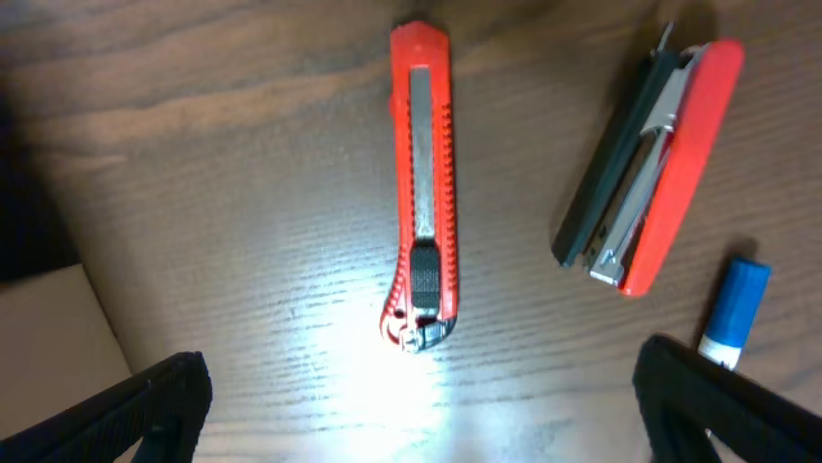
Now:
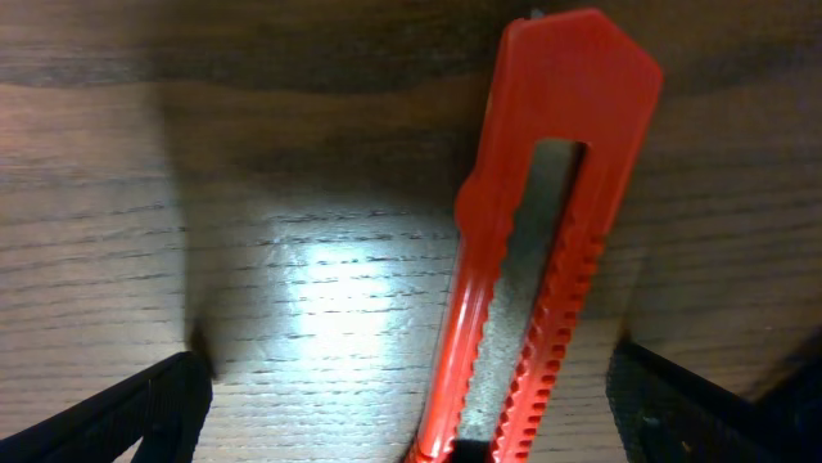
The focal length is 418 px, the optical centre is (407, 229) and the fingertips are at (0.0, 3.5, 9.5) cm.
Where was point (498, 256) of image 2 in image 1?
[406, 122]
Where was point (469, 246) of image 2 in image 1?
[395, 120]
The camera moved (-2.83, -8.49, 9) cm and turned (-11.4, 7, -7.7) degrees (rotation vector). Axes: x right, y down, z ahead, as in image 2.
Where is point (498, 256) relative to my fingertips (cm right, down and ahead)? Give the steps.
Same point in image 1: (406, 122)
Lens distortion: small
Without the rotation = (406, 122) rotated by (11.4, -7, 7.7) degrees = (374, 24)
Parallax in y = 24 - 256 = -232 px
Pixels from centre = 24 - 229 = -205 px
Depth = (focal length * move down - pixels from centre * move ahead) / parallax = (418 * (-8.49) - (-205) * 9) / (-232) = (-3548.82 - (-1845)) / (-232) = -1703.82 / (-232) = 7.3 cm
Right of the camera = (x - centre x) * depth / focal length = (498 - 407) * 7.3 / 418 = 1.6 cm
Down from the camera = (y - centre y) * depth / focal length = (256 - 229) * 7.3 / 418 = 0.5 cm
Offset = (right, down, depth) - fingertips = (1.6, 0.5, 7.3) - (0.0, 3.5, 9.5) = (1.6, -3.0, -2.2) cm
Would the fingertips close on that exact spot? no
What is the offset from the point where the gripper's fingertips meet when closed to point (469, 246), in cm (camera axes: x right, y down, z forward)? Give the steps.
Same point in image 1: (395, 120)
Lens distortion: small
Without the rotation = (395, 120) rotated by (11.4, -7, 7.7) degrees = (363, 19)
Parallax in y = 19 - 246 = -227 px
Pixels from centre = 19 - 229 = -210 px
Depth = (focal length * move down - pixels from centre * move ahead) / parallax = (418 * (-8.49) - (-210) * 9) / (-227) = (-3548.82 - (-1890)) / (-227) = -1658.82 / (-227) = 7.3 cm
Right of the camera = (x - centre x) * depth / focal length = (469 - 407) * 7.3 / 418 = 1.1 cm
Down from the camera = (y - centre y) * depth / focal length = (246 - 229) * 7.3 / 418 = 0.3 cm
Offset = (right, down, depth) - fingertips = (1.1, 0.3, 7.3) - (0.0, 3.5, 9.5) = (1.1, -3.2, -2.2) cm
Would the fingertips close on that exact spot? no
